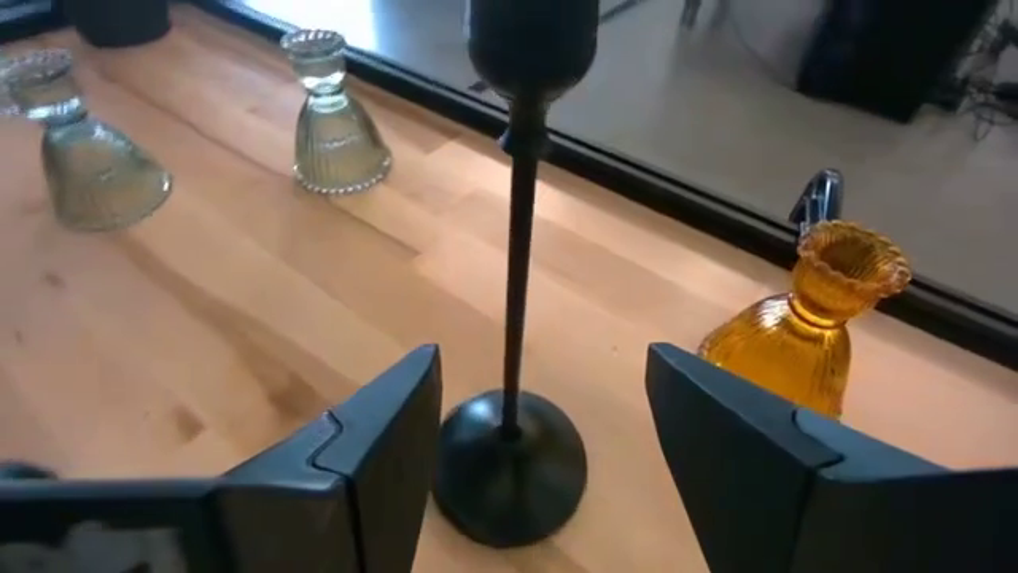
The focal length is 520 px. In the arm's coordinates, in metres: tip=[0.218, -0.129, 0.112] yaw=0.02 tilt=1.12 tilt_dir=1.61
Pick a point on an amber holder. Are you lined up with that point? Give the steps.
Amber holder: pixel (804, 336)
Where the gripper would land, going straight down: (539, 559)
Offset right in the picture ≈ 0.119 m
Offset up in the picture ≈ 0.078 m
Picture right, in the arm's axes = (cos(yaw), sin(yaw)) = (cos(0.02), sin(0.02)) = (1.000, 0.020)
Picture up, in the arm's axes = (-sin(yaw), cos(yaw)) = (-0.020, 1.000)
Move = offset right * picture right + offset up * picture up = 0.119 * (1.000, 0.020) + 0.078 * (-0.020, 1.000) = (0.117, 0.080) m
New position = tip + move = (0.218, -0.129) + (0.117, 0.080) = (0.335, -0.049) m
Length of the move = sqrt(0.117^2 + 0.080^2) = 0.142 m
Lined up (within 0.02 m)? 0.142 >= 0.02, so no
